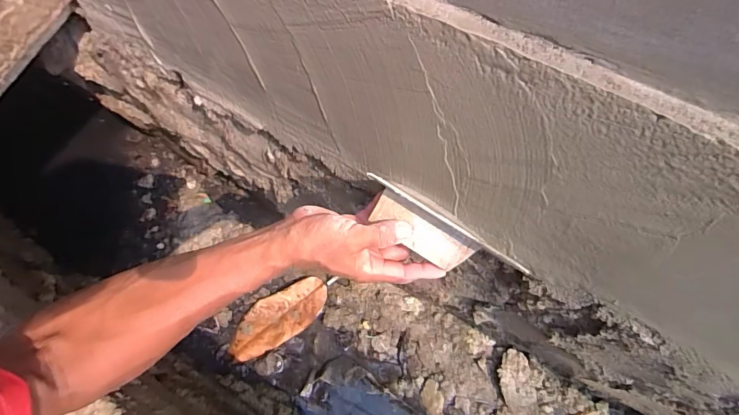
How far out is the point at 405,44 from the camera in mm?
293

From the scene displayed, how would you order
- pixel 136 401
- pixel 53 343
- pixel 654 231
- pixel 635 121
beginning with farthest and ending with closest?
1. pixel 136 401
2. pixel 53 343
3. pixel 654 231
4. pixel 635 121

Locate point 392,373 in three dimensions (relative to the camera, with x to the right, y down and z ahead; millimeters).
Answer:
(43, 307, 762)

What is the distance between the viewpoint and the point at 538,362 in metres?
0.748

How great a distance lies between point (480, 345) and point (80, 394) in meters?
0.641

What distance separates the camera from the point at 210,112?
56.6 cm

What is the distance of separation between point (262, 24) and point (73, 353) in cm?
31.6

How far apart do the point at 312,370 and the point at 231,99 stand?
518mm

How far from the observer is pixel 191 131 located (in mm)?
681

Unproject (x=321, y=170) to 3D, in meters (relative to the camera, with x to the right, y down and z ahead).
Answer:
(-0.061, -0.048, 0.531)

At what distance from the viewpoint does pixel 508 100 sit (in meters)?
0.281

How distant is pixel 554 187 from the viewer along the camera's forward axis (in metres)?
0.317

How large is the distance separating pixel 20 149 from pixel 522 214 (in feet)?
3.516

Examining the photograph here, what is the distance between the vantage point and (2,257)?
1.845ft

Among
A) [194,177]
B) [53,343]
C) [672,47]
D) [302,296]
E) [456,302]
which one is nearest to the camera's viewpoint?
[672,47]

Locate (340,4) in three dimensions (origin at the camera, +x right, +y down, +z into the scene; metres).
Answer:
(-0.021, -0.147, 0.301)

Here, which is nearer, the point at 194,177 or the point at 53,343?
the point at 53,343

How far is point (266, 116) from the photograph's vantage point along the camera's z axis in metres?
0.501

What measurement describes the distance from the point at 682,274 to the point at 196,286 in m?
0.392

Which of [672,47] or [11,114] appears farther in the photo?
[11,114]

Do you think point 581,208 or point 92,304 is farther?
point 92,304

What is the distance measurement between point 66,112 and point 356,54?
0.941m

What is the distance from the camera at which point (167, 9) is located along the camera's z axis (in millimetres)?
453
